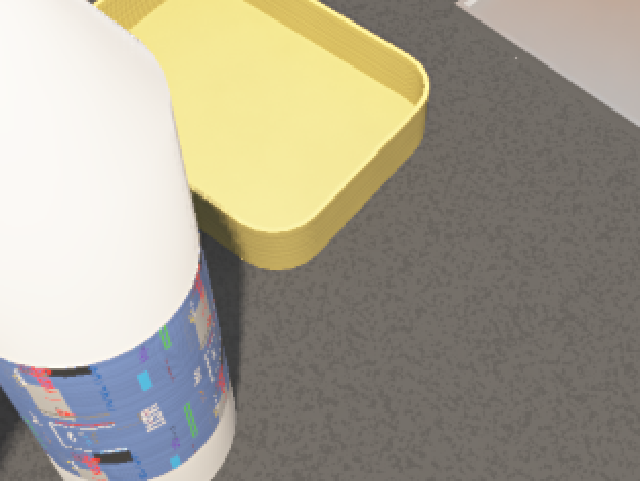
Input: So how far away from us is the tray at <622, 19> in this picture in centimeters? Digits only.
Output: 63.4
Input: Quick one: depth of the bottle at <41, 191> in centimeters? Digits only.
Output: 27.5
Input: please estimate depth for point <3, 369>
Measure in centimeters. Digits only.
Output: 35.9
